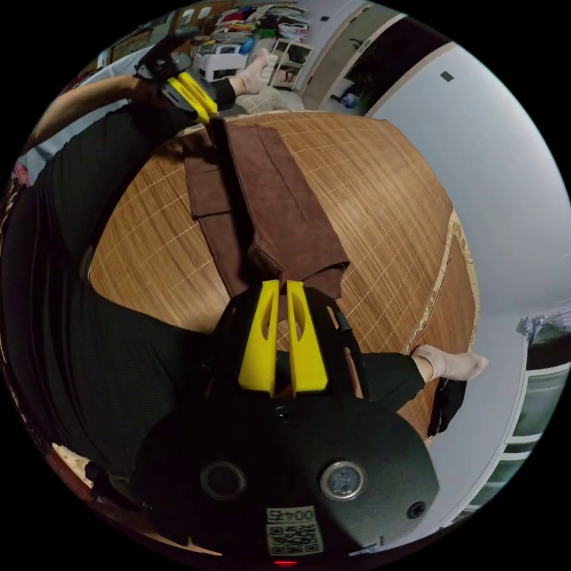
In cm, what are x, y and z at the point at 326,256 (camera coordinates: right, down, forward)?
(7.6, -6.2, 31.1)

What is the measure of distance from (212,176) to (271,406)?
0.369m

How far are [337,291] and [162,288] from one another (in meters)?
0.324

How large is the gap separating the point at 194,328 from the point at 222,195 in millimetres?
242

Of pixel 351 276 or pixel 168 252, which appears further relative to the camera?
pixel 351 276

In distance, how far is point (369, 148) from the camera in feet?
1.596

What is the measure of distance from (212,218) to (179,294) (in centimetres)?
14.3

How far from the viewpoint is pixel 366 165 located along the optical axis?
44.8cm

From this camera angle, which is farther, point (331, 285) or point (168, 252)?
point (331, 285)

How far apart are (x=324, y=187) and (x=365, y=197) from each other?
144 millimetres

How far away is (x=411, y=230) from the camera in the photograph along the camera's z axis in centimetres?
47.4

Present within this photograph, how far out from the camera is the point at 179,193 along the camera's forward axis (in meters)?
0.253

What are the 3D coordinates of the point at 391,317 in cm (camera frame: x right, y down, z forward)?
(27.6, 7.6, 38.2)

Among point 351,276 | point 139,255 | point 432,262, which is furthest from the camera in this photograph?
point 432,262

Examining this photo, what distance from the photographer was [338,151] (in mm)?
412

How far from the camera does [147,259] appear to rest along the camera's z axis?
22.8 centimetres

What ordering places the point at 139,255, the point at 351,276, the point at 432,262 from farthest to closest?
the point at 432,262 > the point at 351,276 > the point at 139,255

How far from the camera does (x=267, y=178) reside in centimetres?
28.9

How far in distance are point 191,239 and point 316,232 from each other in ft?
0.767

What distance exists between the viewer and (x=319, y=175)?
36.8 centimetres

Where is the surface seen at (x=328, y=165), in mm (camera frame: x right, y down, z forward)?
(118, -346, 385)

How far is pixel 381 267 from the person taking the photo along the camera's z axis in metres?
0.390
